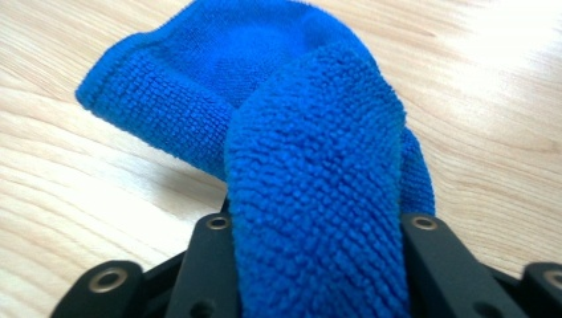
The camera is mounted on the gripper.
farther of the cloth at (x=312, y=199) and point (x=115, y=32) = point (x=115, y=32)
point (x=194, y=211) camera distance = 11.7 centimetres
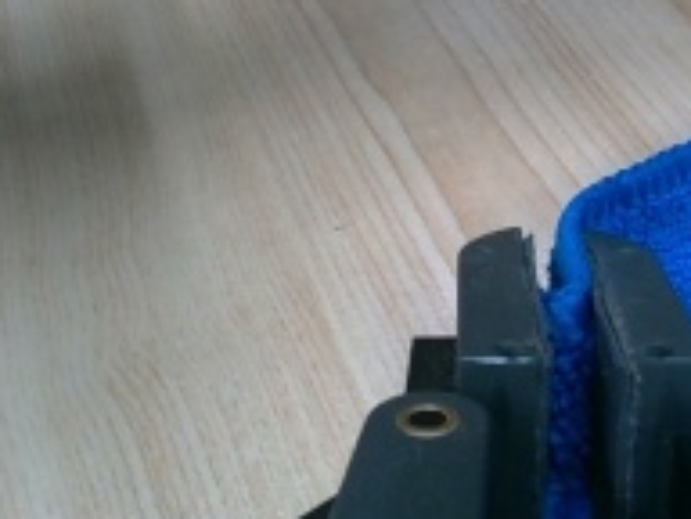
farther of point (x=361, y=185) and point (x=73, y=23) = point (x=73, y=23)
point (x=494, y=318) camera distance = 8.2 centimetres
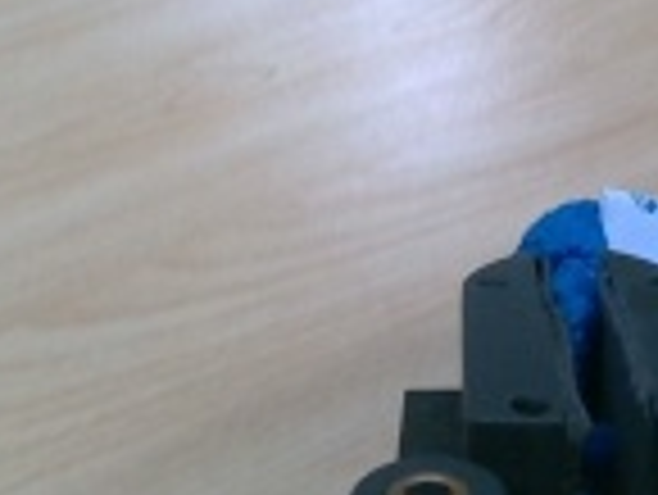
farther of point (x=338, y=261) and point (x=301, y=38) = point (x=301, y=38)
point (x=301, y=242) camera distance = 22.8 centimetres
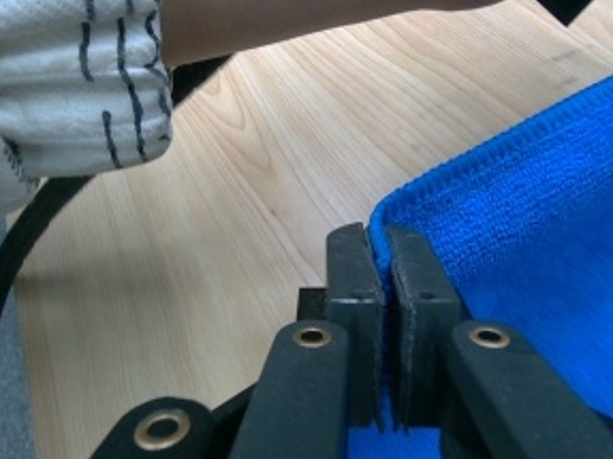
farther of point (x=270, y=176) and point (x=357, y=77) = point (x=357, y=77)
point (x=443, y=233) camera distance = 13.1 centimetres
